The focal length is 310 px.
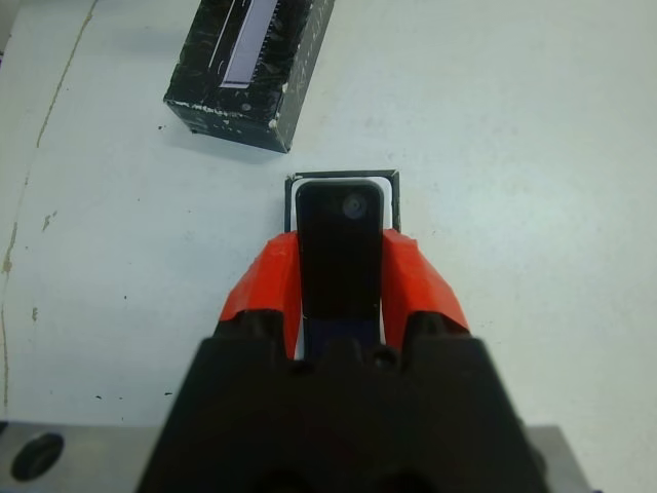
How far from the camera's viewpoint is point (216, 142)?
156 millimetres

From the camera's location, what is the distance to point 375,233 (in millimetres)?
107

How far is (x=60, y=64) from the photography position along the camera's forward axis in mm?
168

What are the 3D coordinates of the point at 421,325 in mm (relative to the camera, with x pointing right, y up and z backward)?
(19, -13, -70)

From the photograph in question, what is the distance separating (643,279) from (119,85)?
276 mm

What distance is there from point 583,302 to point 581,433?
0.184ft

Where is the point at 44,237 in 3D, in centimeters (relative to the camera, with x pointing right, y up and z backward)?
(-15.2, 1.5, -15.6)

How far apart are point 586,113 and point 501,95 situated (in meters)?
0.041

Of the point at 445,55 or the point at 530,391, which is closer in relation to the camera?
the point at 530,391

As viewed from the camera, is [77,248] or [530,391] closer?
[530,391]

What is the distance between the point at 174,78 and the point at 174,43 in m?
0.053

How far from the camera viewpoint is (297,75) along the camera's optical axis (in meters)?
0.136

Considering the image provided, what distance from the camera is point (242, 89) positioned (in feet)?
0.427

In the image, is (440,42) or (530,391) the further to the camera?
(440,42)

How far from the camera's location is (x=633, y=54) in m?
0.146

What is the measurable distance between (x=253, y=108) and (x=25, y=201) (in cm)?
13.9

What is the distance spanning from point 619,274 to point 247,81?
7.23 inches

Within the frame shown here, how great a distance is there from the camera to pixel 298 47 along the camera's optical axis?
0.427 feet

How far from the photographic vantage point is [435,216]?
144 millimetres

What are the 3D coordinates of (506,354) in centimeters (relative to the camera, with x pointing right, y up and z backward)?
(7.4, -3.9, -13.4)

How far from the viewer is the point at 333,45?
15.8 centimetres
